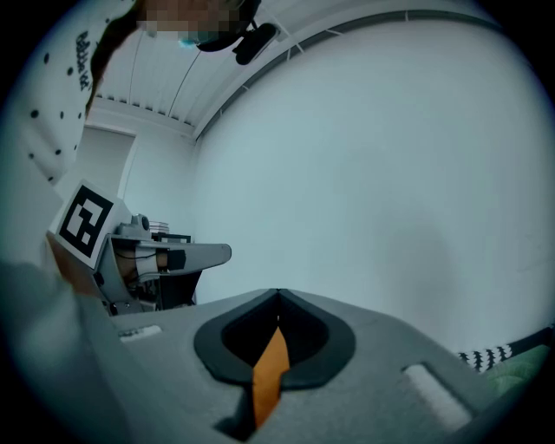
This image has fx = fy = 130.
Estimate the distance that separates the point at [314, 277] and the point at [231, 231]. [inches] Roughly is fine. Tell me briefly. 24 inches or so.
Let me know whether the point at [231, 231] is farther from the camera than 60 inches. No
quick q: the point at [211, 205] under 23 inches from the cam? No
